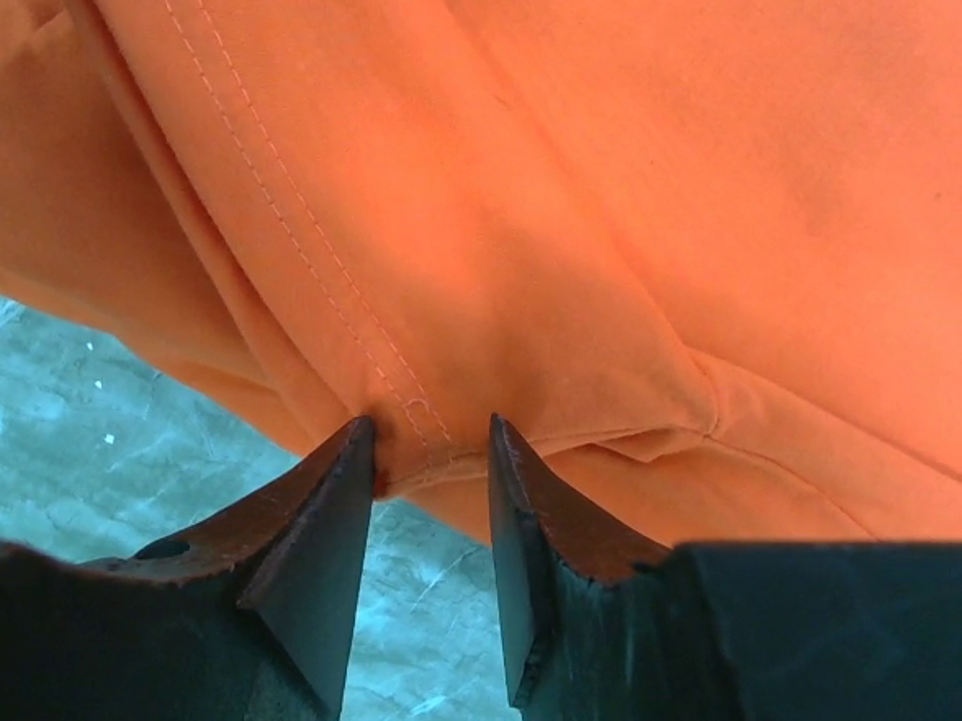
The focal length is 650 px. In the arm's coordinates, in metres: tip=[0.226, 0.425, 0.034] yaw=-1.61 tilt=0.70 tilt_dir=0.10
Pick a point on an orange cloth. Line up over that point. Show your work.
Orange cloth: at (637, 213)
Going straight down, the gripper lands at: (428, 436)
Gap right in the picture ≈ 0.047 m
Gap up in the picture ≈ 0.051 m
Picture right, in the arm's axes = (cos(yaw), sin(yaw)) = (cos(-1.61), sin(-1.61)) = (-0.039, -0.999)
Picture up, in the arm's axes = (-sin(yaw), cos(yaw)) = (0.999, -0.039)
Move = gap right * picture right + gap up * picture up = 0.047 * (-0.039, -0.999) + 0.051 * (0.999, -0.039) = (0.049, -0.049) m
New position = tip + move = (0.226, 0.425) + (0.049, -0.049) = (0.275, 0.376) m
Distance to move = sqrt(0.049^2 + (-0.049)^2) = 0.069 m
Lined up before the move (within 0.02 m)? 0.069 >= 0.02, so no
